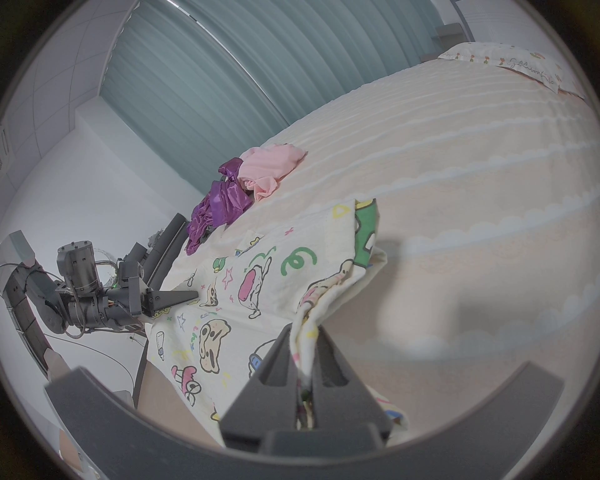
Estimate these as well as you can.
How far does the camera sit from the point at column 176, row 139?
144.1 cm
Tell me the distance between the camera and the point at column 218, row 232.
43.4 cm
What's the camera depth reading for the point at column 291, row 109?
117.2 cm
The point at column 274, row 140 and the point at column 280, row 202: which one is nearer to the camera?
The point at column 280, row 202
Which sits closer to the camera, the point at column 410, row 331 or the point at column 157, row 167, in this frame?
The point at column 410, row 331
